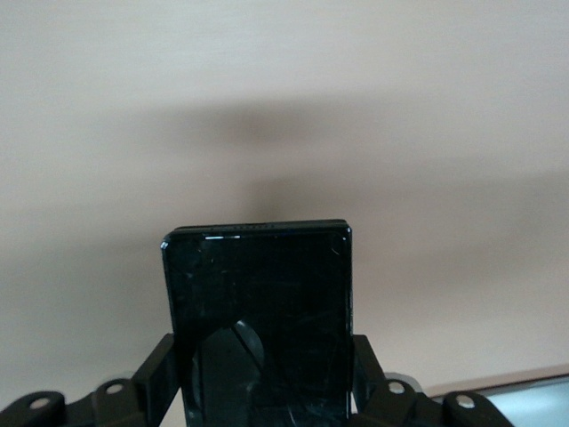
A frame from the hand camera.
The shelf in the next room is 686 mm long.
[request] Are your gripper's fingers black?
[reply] Yes, the fingers are black.
[request] How far back from the lens is the spot at 16,138? I need it in centimeters. Answer in JSON.
[reply] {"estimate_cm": 22.9}
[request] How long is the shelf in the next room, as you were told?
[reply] The shelf in the next room is 686 mm long.
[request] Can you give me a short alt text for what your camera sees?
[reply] A glossy dark slab stands upright between two jaws in front of a blurry pale background.
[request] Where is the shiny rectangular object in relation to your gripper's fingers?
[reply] It is between the two fingers, with one on either side of it.
